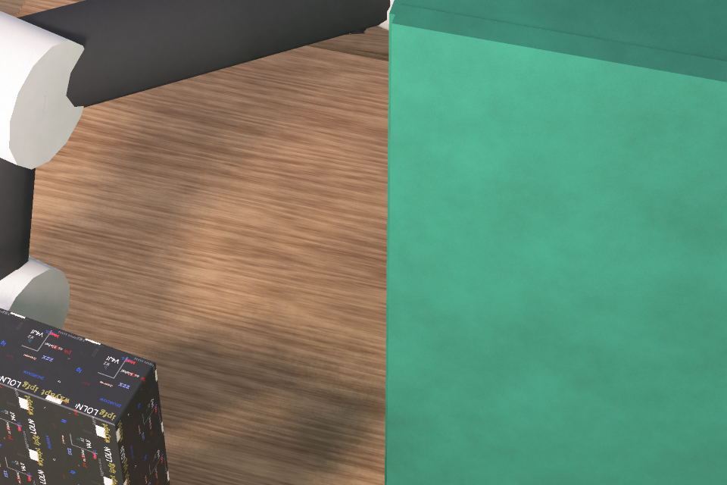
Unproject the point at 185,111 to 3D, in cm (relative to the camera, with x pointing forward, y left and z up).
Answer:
(201.9, 16.6, 12.3)

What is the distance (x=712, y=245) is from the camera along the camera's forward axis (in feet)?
4.09

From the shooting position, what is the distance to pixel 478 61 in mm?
1189

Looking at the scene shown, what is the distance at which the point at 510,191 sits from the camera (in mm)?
1259

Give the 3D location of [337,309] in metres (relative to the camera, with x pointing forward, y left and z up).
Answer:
(1.857, 0.022, -0.058)

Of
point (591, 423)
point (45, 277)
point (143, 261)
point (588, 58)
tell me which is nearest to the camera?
point (588, 58)

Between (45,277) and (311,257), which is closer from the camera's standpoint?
(45,277)

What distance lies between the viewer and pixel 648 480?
142.9 centimetres

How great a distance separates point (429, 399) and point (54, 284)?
334 millimetres

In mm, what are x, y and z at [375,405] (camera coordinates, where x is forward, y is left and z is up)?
(1788, -10, -135)

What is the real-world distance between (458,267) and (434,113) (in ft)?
0.43

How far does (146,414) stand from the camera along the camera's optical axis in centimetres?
144.4

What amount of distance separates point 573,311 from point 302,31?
0.38 meters

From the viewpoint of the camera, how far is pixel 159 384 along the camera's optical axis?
1803mm

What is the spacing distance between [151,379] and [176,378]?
37.5cm

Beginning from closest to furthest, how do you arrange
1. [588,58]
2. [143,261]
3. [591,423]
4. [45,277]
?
[588,58]
[591,423]
[45,277]
[143,261]

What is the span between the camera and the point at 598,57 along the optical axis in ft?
3.83

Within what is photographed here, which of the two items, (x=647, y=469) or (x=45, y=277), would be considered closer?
(x=647, y=469)

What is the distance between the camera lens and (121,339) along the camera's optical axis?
1836mm

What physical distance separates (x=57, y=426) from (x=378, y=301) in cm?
49.3

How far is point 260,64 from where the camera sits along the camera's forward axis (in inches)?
81.13

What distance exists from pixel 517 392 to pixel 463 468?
0.10 metres

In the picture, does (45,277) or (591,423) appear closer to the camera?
(591,423)
